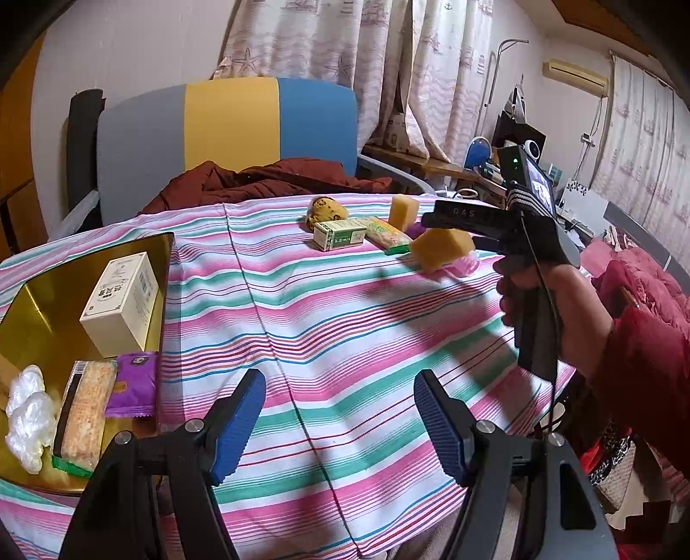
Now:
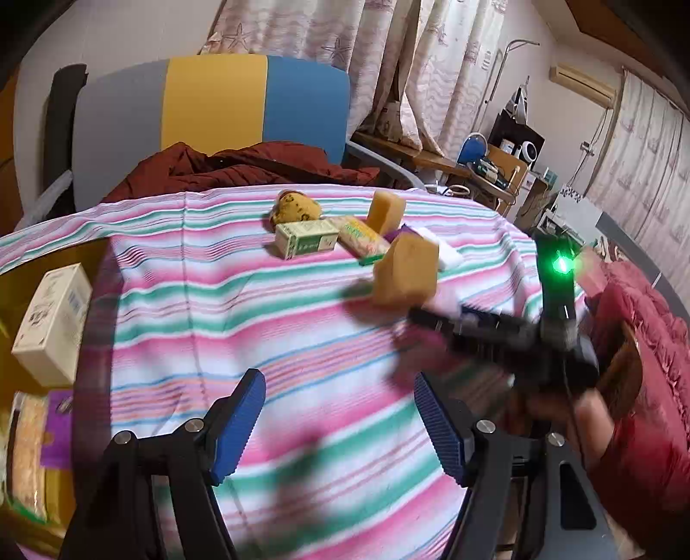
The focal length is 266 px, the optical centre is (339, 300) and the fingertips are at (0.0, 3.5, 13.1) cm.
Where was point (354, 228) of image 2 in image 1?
[377, 226]
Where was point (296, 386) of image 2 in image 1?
[346, 338]
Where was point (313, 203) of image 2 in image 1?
[341, 207]
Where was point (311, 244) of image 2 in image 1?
[345, 237]
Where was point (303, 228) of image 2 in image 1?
[337, 225]
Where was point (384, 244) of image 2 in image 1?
[404, 237]
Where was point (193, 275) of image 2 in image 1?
[247, 265]
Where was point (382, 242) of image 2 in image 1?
[402, 236]
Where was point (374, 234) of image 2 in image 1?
[396, 230]
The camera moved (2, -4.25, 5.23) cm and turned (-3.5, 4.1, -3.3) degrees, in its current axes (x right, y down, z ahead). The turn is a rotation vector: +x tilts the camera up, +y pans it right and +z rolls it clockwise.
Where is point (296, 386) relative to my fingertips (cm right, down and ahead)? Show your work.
Match in image 1: (346, 338)
Lens distortion: small
Corrected for the turn = (346, 338) rotated by (3.5, -4.1, 3.3) degrees = (325, 321)
Shift in y = 321 - 386 = -65 px
Pixels from centre = 321 - 300 = 21 px
Depth = (focal length × move down - pixels from centre × move ahead) / shift = (266 × (-4.25) - 21 × 5.23) / (-65) = (-1130.5 - 109.83) / (-65) = -1240.33 / (-65) = 19.1 cm
Right of the camera ≈ -3.2 cm
Down from the camera ≈ 6.5 cm
Offset = (right, down, depth) - fingertips = (-3.2, 6.5, 19.1) - (0.0, 3.5, 13.1) = (-3.2, 3.0, 6.0) cm
If I closed now, would that point be between the fingertips? no
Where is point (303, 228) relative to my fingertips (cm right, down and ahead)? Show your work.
Match in image 1: (337, 225)
Lens distortion: small
Corrected for the turn = (337, 225) rotated by (3.5, -4.1, 3.3) degrees = (323, 206)
Shift in y = 206 - 228 = -22 px
Pixels from centre = 206 - 300 = -94 px
Depth = (focal length × move down - pixels from centre × move ahead) / shift = (266 × (-4.25) - (-94) × 5.23) / (-22) = (-1130.5 - (-491.62)) / (-22) = -638.88 / (-22) = 29.0 cm
Right of the camera ≈ -4.0 cm
Down from the camera ≈ -8.2 cm
Offset = (right, down, depth) - fingertips = (-4.0, -8.2, 29.0) - (0.0, 3.5, 13.1) = (-4.0, -11.7, 15.9) cm
If I closed now, would that point be between the fingertips? no
